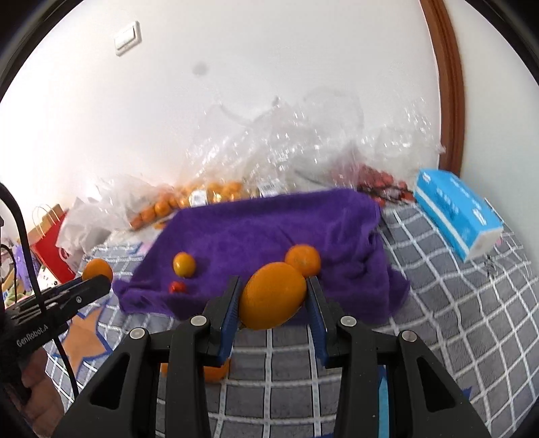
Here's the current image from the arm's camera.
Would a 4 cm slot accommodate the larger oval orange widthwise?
Yes

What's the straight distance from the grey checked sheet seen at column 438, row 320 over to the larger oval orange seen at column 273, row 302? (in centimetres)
18.4

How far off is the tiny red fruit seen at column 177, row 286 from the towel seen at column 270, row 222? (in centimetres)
17.7

